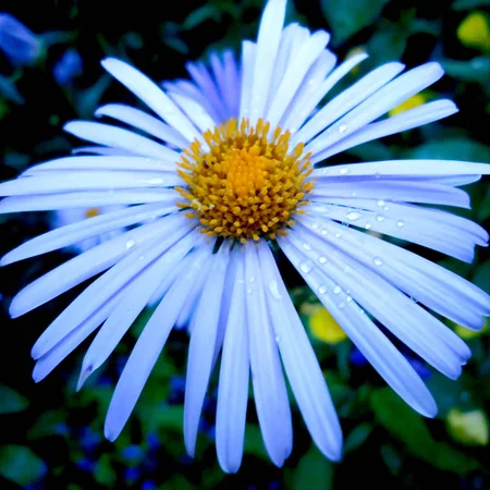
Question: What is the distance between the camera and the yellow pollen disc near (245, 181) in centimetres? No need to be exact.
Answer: about 9 centimetres

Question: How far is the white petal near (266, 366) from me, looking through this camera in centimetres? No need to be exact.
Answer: about 8 centimetres

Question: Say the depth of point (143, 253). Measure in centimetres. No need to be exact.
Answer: about 8 centimetres

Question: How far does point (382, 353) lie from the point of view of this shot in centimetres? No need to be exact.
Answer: about 7 centimetres

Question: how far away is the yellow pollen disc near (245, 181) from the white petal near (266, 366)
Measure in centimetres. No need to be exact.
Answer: about 2 centimetres

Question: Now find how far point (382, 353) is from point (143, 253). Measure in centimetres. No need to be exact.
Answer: about 3 centimetres

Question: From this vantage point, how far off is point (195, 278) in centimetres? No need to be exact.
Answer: about 8 centimetres

